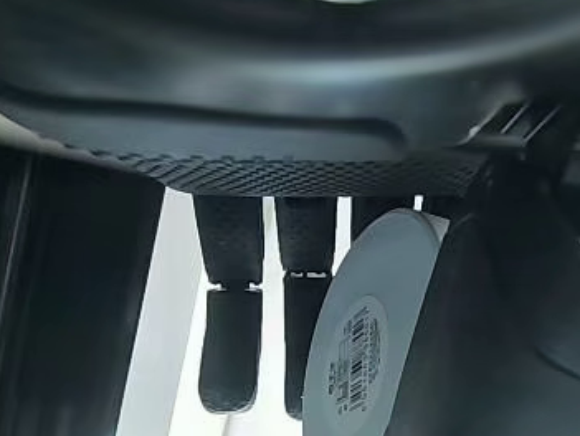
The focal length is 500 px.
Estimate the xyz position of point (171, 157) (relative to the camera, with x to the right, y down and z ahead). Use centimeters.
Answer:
(-1.7, -0.8, 7.6)

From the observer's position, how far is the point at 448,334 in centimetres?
5.8

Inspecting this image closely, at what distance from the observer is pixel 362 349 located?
0.359 feet

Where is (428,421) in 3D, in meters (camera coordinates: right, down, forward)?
(0.018, 0.026, 0.060)

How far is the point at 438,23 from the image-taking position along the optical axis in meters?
0.049

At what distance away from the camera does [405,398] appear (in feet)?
0.217

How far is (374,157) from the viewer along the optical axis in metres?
0.065

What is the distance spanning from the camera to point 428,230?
96 millimetres

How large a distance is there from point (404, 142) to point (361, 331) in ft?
0.205

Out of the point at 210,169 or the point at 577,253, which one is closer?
the point at 577,253

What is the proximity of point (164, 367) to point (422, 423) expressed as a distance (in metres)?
0.369

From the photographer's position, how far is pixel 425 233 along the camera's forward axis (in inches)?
3.81

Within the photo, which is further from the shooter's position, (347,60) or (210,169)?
(210,169)

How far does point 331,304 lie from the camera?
0.130m

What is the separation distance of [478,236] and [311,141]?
0.023 meters

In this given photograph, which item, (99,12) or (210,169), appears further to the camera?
(210,169)

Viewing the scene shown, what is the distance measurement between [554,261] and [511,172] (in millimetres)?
12

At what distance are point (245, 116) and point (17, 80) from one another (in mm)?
24

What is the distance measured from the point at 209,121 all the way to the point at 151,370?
0.378 metres

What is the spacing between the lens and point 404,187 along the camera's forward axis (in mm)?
112

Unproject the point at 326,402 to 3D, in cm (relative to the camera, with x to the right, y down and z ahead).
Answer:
(0.9, 4.8, 12.4)
